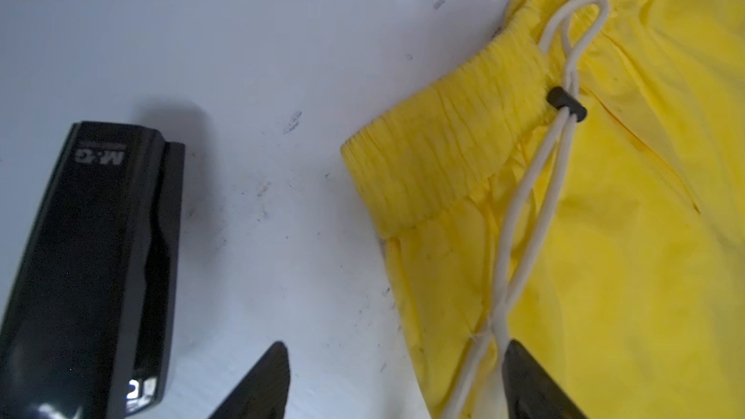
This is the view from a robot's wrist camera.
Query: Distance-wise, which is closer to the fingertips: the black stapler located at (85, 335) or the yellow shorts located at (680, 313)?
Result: the black stapler
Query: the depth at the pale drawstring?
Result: ~15.9 centimetres
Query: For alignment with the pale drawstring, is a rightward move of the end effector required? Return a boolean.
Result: true
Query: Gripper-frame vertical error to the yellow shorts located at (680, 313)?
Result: 7.4 centimetres down
